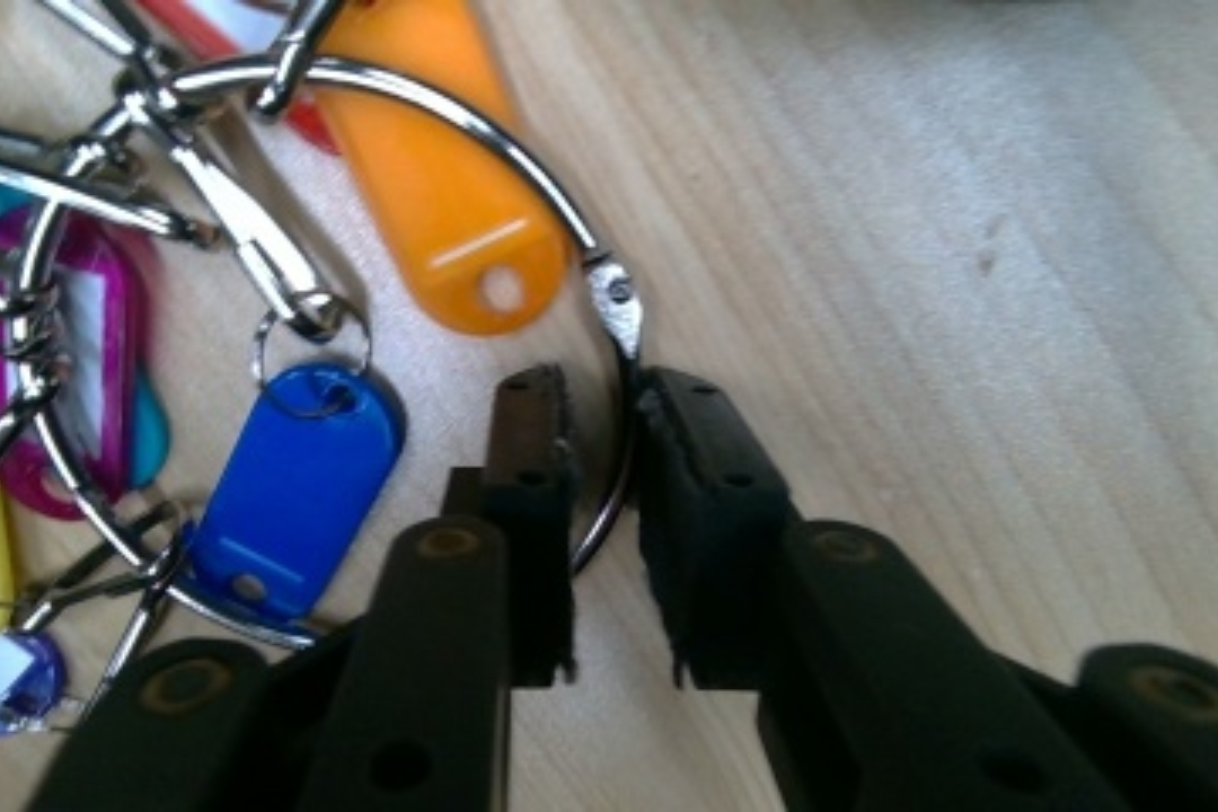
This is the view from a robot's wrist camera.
How far is the blue tag at (299, 485) from where the picture was taken? (Unit: centimetres)
11.1
What distance is there between the orange tag at (451, 187) and the blue tag at (299, 485)? (Unit: centimetres)
5.0
width of the blue tag at (299, 485)? (Unit: centimetres)
2.2
How far from the camera would you say the orange tag at (451, 187) is? (Unit: centimetres)
9.3
